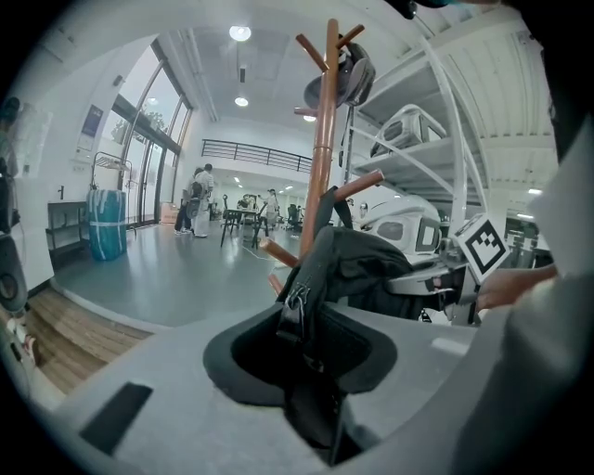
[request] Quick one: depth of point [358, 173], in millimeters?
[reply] The depth of point [358, 173] is 769 mm.
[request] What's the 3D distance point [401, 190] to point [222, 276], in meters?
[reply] Point [222, 276] lies at a distance from point [401, 190] of about 2.076 m.
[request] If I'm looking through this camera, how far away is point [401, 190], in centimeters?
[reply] Point [401, 190] appears at a camera distance of 94.3 cm.
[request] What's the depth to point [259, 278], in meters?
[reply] The distance from the camera to point [259, 278] is 1.690 m.
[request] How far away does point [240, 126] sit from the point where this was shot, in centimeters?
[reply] Point [240, 126] lies at roughly 479.8 cm from the camera.
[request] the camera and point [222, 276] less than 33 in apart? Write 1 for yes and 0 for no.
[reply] 0
